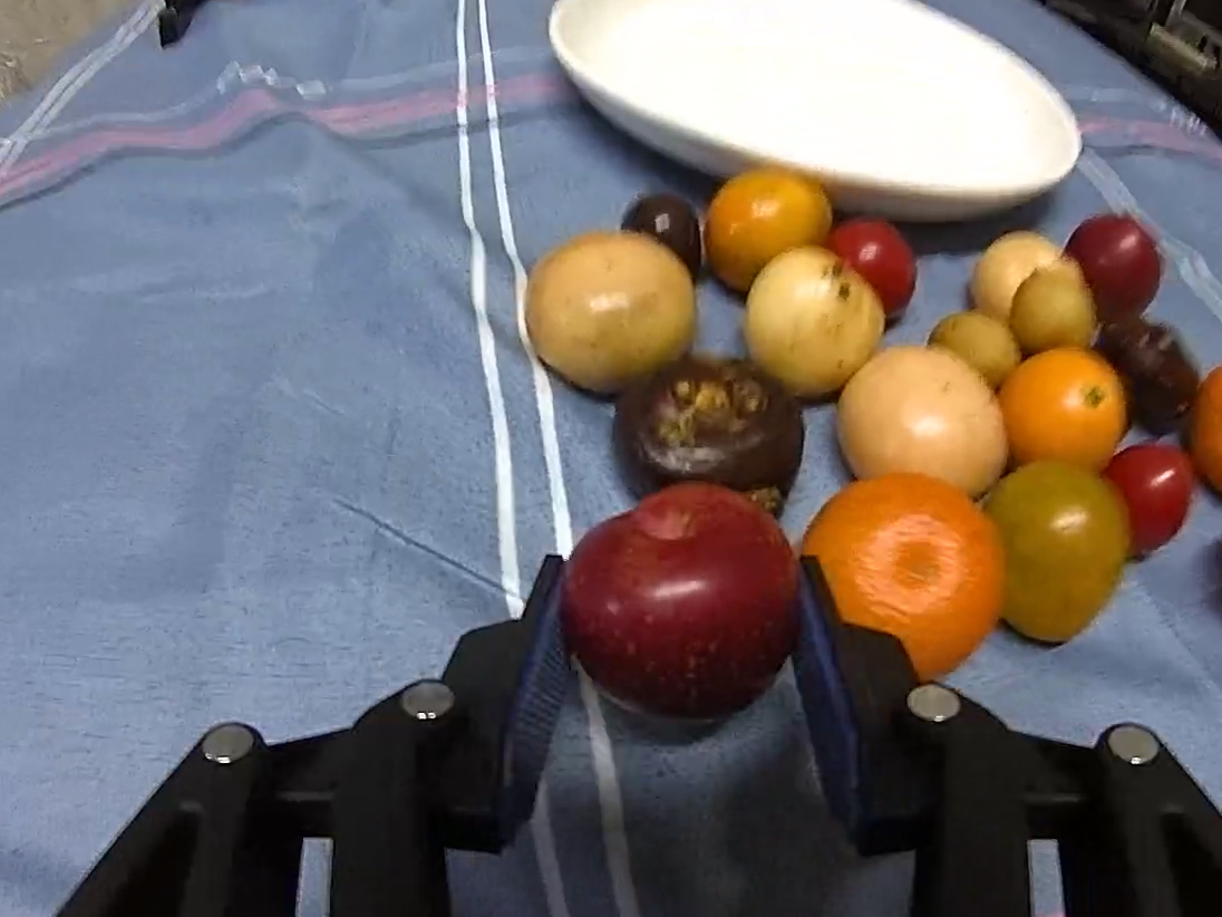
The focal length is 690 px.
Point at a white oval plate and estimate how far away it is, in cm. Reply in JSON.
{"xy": [724, 64], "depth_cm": 31.7}
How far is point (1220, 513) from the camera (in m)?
0.171
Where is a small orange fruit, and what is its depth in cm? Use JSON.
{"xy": [910, 557], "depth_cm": 12.2}
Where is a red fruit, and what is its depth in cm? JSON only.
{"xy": [680, 613], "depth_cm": 9.3}
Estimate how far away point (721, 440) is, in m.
0.146
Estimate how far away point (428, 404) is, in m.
0.172
